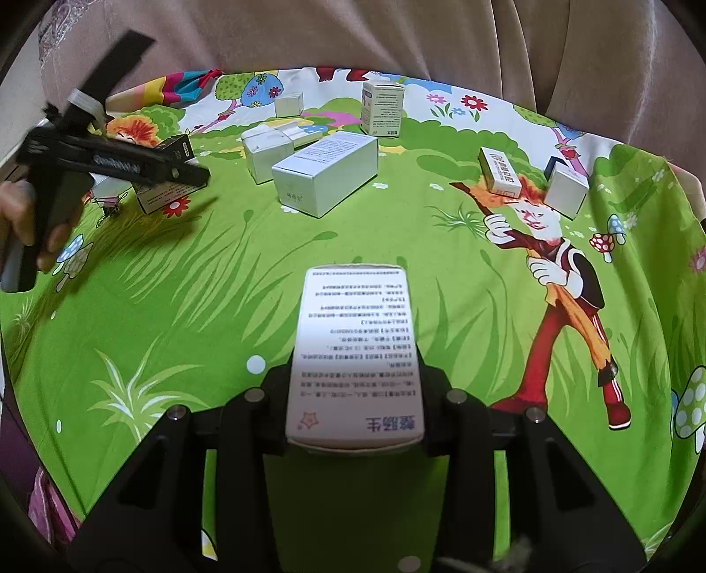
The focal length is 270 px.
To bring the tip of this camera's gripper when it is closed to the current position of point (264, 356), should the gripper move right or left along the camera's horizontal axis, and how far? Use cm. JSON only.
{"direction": "left", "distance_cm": 4.6}

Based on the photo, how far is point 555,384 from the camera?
11.0 centimetres

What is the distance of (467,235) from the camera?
0.602ft

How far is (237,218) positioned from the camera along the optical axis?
0.641 ft

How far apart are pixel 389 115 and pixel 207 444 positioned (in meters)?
0.336

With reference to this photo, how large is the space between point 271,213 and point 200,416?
15.9 cm

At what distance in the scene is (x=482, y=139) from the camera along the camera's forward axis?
0.986 ft

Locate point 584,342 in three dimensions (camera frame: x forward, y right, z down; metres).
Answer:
(0.124, 0.147, 0.043)

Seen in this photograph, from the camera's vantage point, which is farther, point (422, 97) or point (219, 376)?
point (422, 97)

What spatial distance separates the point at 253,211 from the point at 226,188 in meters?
0.058

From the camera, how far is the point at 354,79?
376mm

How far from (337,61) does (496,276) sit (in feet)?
1.485

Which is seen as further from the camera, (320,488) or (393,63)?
(393,63)

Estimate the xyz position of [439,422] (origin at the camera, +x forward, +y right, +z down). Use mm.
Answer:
(70, 25, 45)

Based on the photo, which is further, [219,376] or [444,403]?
[219,376]

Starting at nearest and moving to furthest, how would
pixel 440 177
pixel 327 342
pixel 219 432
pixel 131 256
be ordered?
pixel 219 432
pixel 327 342
pixel 131 256
pixel 440 177

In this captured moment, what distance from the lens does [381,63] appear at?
1.171 ft

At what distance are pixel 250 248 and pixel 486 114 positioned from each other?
1.269 feet

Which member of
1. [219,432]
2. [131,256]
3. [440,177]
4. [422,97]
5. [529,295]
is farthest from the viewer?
[422,97]

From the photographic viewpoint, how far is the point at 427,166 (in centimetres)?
25.2

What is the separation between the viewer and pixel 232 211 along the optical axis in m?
0.202

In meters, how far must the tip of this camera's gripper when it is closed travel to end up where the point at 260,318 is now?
0.055

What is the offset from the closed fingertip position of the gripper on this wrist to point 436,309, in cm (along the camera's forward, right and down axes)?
(1.4, 4.3, -1.8)

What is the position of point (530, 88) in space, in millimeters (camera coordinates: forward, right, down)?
(290, 280, -300)

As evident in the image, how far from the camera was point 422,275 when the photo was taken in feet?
0.522

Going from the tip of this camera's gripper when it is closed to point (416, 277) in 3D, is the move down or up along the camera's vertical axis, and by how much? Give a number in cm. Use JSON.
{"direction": "up", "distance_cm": 3.5}

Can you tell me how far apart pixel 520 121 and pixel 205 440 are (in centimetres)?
48.7
